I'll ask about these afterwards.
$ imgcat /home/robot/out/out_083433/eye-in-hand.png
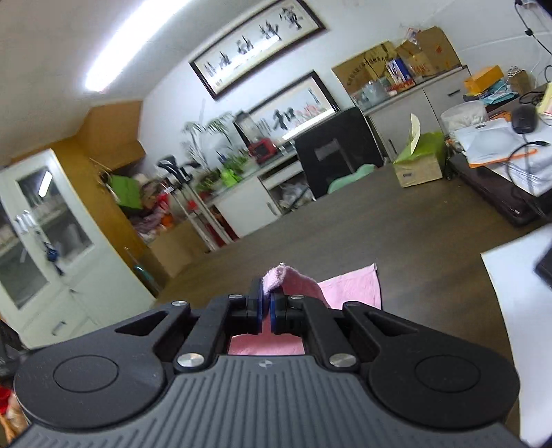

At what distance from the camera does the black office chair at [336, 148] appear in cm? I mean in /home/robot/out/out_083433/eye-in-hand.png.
115.4

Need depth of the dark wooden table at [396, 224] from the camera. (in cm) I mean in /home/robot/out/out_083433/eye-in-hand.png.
37.6

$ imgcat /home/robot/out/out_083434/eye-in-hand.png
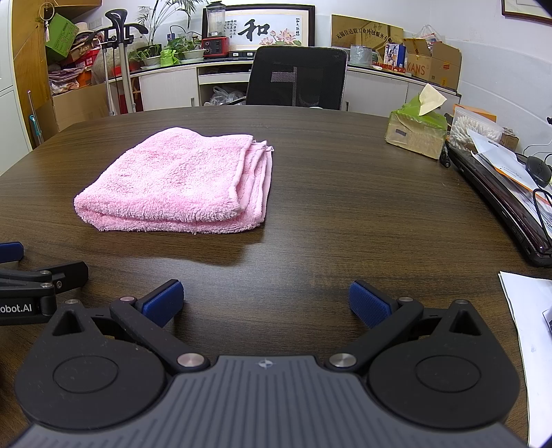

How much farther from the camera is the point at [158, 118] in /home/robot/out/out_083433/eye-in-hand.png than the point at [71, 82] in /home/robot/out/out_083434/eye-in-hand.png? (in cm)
94.1

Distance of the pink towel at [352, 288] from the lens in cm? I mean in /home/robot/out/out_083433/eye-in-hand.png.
31.6

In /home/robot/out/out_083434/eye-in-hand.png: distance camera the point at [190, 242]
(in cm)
18.4

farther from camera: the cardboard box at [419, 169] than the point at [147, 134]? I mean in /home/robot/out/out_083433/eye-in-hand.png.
no

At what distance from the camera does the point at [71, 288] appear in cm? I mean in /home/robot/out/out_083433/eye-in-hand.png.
103.8

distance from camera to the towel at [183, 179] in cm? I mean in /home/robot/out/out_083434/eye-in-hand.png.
21.2

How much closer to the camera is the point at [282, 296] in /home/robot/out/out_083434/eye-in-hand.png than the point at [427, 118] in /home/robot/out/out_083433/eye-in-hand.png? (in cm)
113.0

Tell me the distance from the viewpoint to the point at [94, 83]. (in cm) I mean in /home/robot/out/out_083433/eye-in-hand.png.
134.6

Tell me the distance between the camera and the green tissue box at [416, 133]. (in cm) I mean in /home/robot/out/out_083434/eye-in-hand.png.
32.1

